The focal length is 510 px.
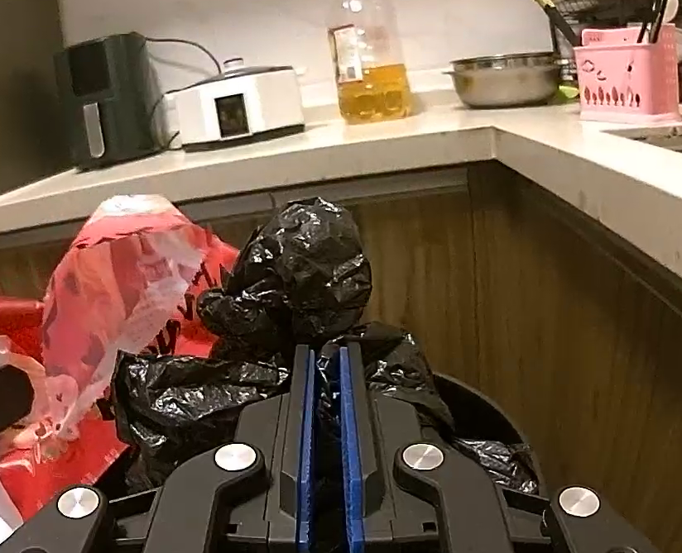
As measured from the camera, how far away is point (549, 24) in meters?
1.085

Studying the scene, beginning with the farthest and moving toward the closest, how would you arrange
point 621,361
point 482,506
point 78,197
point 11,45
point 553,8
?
point 11,45
point 78,197
point 553,8
point 621,361
point 482,506

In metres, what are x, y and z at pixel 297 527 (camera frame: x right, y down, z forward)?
(-0.006, 0.040, 0.072)

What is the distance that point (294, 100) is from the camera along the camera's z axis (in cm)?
97.3

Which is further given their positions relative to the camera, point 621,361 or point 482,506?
point 621,361

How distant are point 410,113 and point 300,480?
1.038 m

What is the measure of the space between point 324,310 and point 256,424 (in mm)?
44

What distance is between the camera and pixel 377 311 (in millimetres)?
794

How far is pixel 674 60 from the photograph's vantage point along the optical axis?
0.524 meters

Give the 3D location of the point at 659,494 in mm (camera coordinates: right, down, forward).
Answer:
(254, 180, 317)

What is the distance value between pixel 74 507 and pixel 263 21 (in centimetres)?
125.7

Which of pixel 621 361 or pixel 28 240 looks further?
pixel 28 240

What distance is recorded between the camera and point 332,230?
13.6 cm

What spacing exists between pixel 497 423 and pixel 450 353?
599 mm

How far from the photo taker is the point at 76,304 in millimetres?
156

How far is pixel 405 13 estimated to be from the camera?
1.110m

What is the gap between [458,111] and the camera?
101.6cm

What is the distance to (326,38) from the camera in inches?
44.62

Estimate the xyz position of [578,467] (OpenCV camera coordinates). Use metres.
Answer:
(0.276, 0.226, 0.511)

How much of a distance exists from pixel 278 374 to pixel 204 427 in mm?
24

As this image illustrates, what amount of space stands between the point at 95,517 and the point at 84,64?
3.795 feet

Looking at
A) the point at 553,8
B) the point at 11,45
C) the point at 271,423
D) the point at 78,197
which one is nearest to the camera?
the point at 271,423
